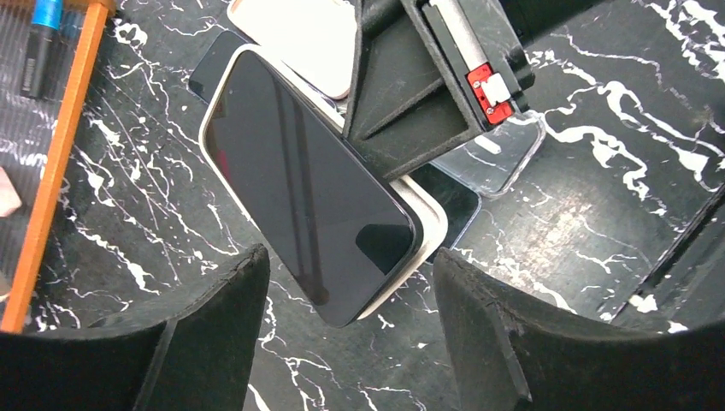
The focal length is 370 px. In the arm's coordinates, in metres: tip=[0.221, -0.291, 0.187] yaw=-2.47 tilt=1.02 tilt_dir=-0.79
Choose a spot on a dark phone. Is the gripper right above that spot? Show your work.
Dark phone: at (331, 216)
Where the gripper would land: (357, 253)
Error right in the picture ≈ -0.013 m
Error up in the picture ≈ 0.018 m
Picture right, in the arm's axes = (cos(yaw), sin(yaw)) = (cos(-2.47), sin(-2.47)) = (-0.783, -0.622)
Picture up, in the arm's axes = (-sin(yaw), cos(yaw)) = (0.622, -0.783)
Move = error right × picture right + error up × picture up = -0.013 × (-0.783, -0.622) + 0.018 × (0.622, -0.783) = (0.021, -0.006) m
New position = tip + move = (0.221, -0.291) + (0.021, -0.006) = (0.242, -0.297) m
Distance to move = √(0.021² + (-0.006)²) = 0.022 m
Lined up (within 0.02 m)? 0.022 ≥ 0.02, so no
